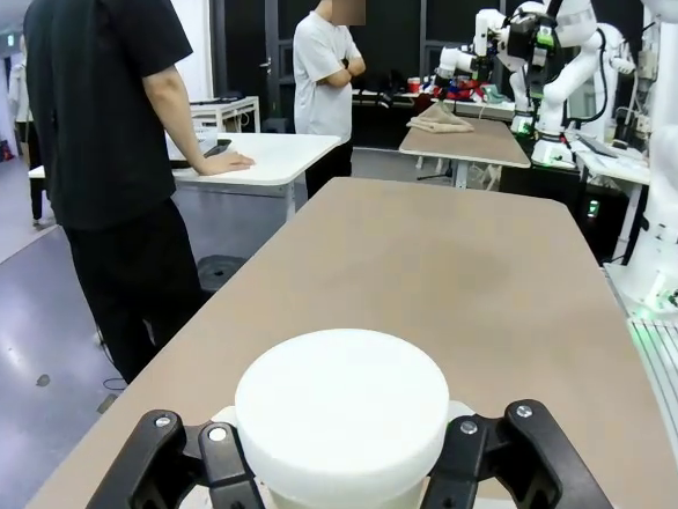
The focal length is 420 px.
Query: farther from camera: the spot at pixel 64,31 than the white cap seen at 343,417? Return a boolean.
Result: True
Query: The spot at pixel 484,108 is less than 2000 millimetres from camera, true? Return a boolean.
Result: False
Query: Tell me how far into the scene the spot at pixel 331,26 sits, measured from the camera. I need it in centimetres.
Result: It's 193.7 centimetres away.
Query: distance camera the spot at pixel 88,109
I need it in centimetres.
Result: It's about 81.7 centimetres away.
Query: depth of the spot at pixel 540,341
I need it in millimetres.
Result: Approximately 478 millimetres.
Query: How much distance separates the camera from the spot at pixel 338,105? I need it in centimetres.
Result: 210.4 centimetres, roughly.
